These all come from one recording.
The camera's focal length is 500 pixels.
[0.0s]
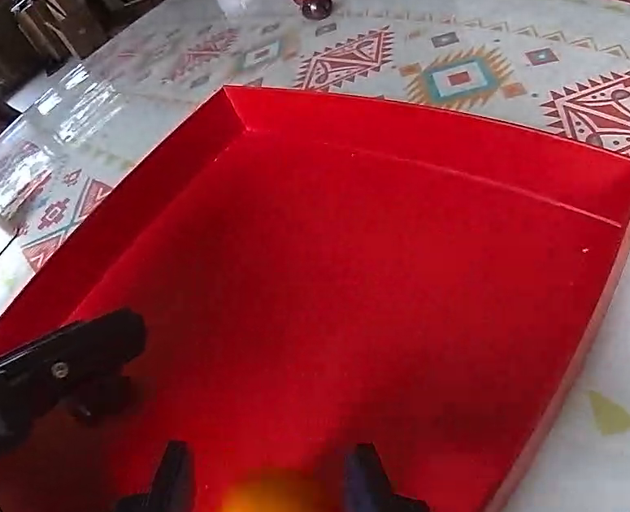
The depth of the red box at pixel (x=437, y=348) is 6.6 inches.
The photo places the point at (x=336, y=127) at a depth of 9.8 inches.
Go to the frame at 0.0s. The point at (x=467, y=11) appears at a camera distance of 13.0 inches.
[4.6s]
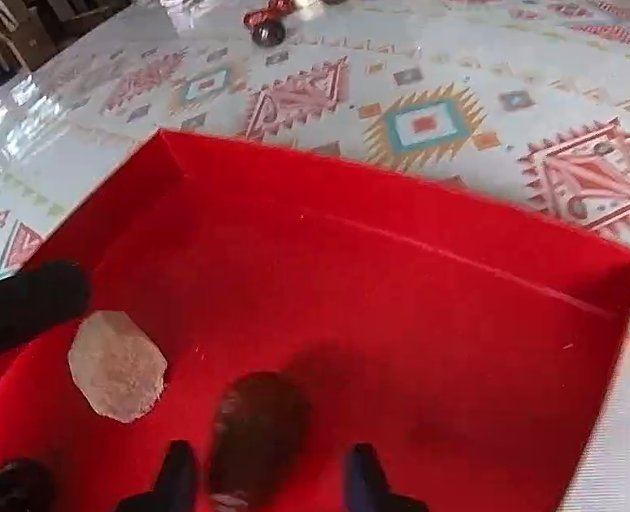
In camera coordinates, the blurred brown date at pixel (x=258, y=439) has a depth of 5.2 inches.
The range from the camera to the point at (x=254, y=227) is 8.9 inches.
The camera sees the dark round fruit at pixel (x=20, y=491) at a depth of 5.5 inches.
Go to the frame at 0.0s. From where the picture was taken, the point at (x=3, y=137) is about 23.0 inches away.
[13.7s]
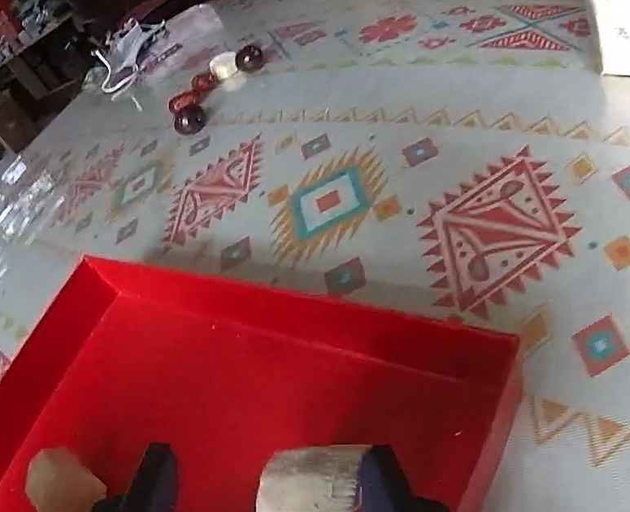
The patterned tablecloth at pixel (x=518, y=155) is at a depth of 9.1 inches.
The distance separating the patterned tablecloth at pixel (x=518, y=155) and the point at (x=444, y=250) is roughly 2.7 inches.
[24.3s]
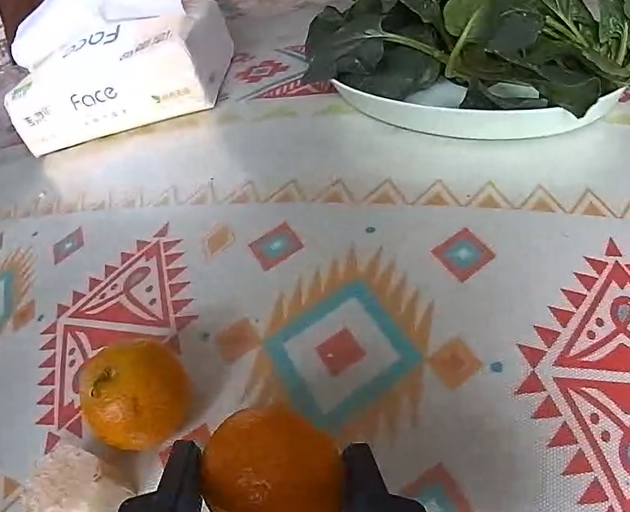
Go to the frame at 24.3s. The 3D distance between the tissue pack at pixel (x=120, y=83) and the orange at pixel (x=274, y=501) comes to 10.1 inches.
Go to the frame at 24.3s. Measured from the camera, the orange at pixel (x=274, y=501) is 3.7 inches away.
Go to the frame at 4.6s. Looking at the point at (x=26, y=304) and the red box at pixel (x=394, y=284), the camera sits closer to the point at (x=26, y=304).
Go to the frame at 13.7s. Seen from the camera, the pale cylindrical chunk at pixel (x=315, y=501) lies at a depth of 4.8 inches.
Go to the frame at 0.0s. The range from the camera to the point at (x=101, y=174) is 14.0 inches.
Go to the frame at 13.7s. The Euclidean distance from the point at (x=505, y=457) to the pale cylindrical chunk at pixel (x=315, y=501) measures 2.6 inches.
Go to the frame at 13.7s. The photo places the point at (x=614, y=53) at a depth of 8.9 inches.
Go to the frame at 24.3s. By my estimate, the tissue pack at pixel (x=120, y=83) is 10.6 inches from the camera.
